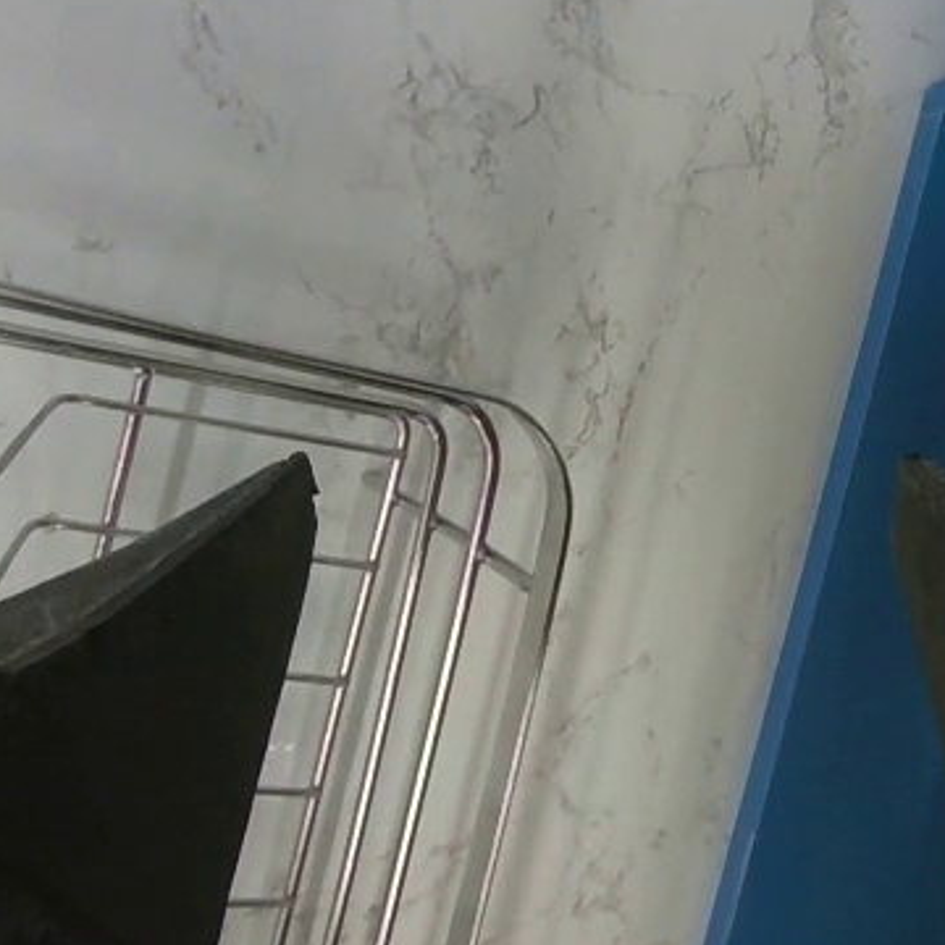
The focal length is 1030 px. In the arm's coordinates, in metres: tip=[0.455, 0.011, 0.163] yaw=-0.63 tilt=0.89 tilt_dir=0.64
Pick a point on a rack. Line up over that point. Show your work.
Rack: pixel (410, 452)
Where the gripper would land: (422, 403)
Error right in the image ≈ -0.004 m
Error up in the image ≈ -0.014 m
Image right, in the arm's axes = (cos(yaw), sin(yaw)) = (cos(-0.63), sin(-0.63)) = (0.808, -0.589)
Image up, in the arm's axes = (-sin(yaw), cos(yaw)) = (0.589, 0.808)
Move = error right · image right + error up · image up = -0.004 · (0.808, -0.589) + (-0.014) · (0.589, 0.808) = (-0.011, -0.009) m
Goal = tip + move = (0.455, 0.011) + (-0.011, -0.009) = (0.444, 0.002) m
Length of the move = √((-0.011)² + (-0.009)²) = 0.014 m
Lined up already (within 0.02 m)? 0.014 < 0.02, so yes
